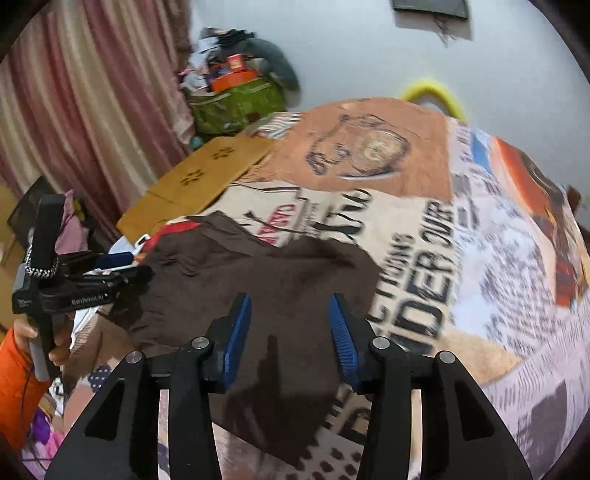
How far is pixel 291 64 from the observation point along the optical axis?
1150 mm

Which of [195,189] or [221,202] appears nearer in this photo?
[221,202]

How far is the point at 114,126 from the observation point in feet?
3.202

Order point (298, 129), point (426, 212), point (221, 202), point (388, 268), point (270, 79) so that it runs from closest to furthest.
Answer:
point (388, 268) → point (426, 212) → point (221, 202) → point (298, 129) → point (270, 79)

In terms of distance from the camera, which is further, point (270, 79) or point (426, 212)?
point (270, 79)

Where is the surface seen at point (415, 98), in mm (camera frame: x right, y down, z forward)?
(700, -811, 909)

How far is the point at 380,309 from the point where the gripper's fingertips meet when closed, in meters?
0.082

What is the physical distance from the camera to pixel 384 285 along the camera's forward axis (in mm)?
177

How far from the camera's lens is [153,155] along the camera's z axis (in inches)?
49.37

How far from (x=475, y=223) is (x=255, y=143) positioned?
0.634 meters

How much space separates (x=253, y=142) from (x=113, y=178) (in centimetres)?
107.8

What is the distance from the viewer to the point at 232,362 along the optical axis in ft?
0.238

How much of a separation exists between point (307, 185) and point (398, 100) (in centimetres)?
42.7

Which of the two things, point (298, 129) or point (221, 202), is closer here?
point (221, 202)

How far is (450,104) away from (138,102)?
1890 millimetres

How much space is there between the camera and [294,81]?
3.974ft

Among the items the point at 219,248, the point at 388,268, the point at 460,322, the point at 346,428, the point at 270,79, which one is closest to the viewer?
the point at 346,428

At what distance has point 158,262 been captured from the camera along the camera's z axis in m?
0.226

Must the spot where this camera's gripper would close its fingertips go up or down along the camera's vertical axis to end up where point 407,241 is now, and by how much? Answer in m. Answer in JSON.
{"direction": "up", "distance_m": 0.041}

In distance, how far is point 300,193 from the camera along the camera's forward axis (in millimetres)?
416

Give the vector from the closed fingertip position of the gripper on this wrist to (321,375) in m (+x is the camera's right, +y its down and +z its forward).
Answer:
(0.022, 0.051, 0.005)

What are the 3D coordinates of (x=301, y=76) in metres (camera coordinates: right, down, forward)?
(0.088, -1.117, 1.201)

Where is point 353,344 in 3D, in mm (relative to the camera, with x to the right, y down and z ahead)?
(24, 37, 77)

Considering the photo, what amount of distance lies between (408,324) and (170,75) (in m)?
1.915

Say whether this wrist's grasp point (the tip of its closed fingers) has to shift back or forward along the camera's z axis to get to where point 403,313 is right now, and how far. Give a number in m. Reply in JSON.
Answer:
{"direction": "forward", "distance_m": 0.027}

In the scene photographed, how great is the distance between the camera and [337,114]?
0.508 metres

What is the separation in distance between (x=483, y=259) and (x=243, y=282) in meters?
0.234
